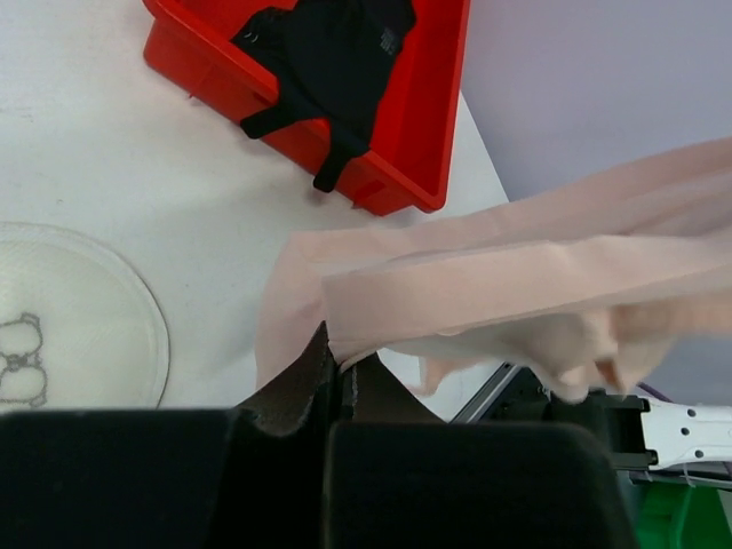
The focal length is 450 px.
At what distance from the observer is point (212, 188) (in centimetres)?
36.3

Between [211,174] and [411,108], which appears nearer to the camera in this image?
[211,174]

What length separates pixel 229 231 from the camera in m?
0.364

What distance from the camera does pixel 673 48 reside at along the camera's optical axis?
518mm

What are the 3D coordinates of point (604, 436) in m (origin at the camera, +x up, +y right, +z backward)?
(-0.145, 0.219, -0.404)

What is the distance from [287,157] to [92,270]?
197 mm

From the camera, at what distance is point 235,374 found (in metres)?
0.339

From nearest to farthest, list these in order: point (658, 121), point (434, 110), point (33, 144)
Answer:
point (33, 144) → point (434, 110) → point (658, 121)

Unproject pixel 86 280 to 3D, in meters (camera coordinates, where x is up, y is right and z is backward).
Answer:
(-0.002, -0.180, -0.288)

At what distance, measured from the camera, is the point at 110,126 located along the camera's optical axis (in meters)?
0.321

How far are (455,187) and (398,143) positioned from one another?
0.369 ft

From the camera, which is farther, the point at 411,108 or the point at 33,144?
the point at 411,108

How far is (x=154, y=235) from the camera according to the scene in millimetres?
324

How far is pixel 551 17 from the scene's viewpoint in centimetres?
58.6

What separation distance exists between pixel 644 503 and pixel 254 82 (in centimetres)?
80.9

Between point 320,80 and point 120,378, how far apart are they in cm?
30.6

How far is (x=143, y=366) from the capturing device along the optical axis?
29.8 centimetres
